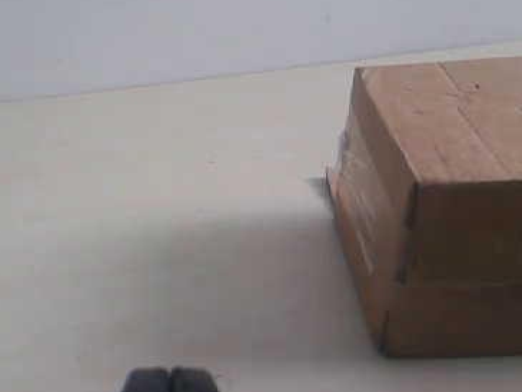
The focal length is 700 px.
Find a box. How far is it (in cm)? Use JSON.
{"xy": [494, 222], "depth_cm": 30.8}
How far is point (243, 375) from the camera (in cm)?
36.5
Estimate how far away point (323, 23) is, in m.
0.67
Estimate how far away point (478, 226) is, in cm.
31.0
